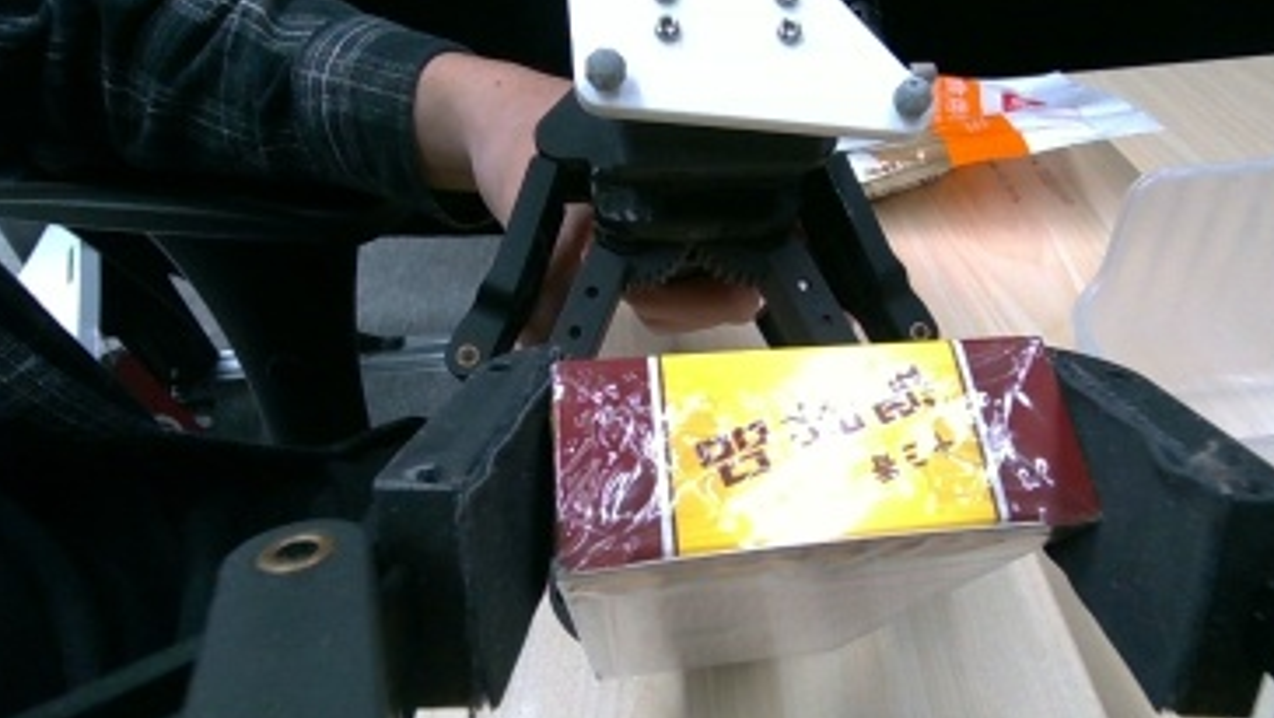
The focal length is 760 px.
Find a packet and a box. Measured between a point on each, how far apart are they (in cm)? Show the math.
Packet: pixel (1020, 117), depth: about 39.6 cm
Box: pixel (799, 485), depth: about 7.9 cm
Offset across the image: about 19.7 cm
Depth offset = 39.6 - 7.9 = 31.7 cm
Straight-line distance = sqrt(offset across the image^2 + depth offset^2) = sqrt(19.7^2 + 31.7^2) = 37.3 cm
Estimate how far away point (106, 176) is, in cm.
35.7
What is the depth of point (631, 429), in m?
0.081
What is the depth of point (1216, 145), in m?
0.438
